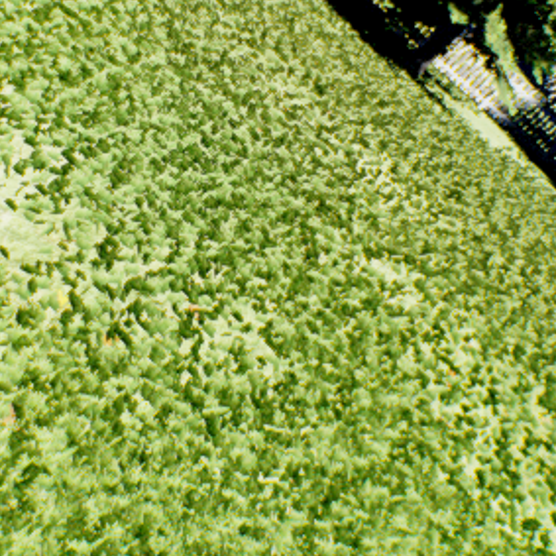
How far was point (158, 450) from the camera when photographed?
312 centimetres

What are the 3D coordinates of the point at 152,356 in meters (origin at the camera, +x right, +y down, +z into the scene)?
(-0.69, 0.40, 3.45)

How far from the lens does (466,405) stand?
5.63 metres

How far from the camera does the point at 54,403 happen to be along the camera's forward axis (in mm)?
2827

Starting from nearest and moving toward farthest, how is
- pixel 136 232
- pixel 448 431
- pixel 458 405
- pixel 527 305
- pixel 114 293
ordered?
pixel 114 293
pixel 136 232
pixel 448 431
pixel 458 405
pixel 527 305

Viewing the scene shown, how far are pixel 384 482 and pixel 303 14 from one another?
30.6 ft

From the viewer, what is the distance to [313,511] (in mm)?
3641

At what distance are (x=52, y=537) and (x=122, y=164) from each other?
2.50 m

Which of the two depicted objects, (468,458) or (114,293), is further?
(468,458)

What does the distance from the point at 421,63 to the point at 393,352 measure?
448 inches

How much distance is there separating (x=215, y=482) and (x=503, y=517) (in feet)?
8.57

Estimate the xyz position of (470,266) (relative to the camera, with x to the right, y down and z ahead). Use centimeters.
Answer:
(225, -23, 806)

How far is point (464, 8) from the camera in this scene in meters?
12.5

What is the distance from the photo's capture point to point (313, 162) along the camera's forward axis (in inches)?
266

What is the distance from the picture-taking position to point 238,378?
150 inches

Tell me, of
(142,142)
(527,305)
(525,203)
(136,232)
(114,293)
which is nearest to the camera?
(114,293)

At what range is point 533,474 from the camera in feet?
18.8

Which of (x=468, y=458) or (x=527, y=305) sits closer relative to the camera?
(x=468, y=458)

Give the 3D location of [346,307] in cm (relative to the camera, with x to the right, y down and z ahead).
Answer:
(51, 19, 526)

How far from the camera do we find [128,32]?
571 centimetres

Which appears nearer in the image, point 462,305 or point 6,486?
point 6,486

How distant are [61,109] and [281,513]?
2.84 metres

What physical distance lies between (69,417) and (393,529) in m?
2.09
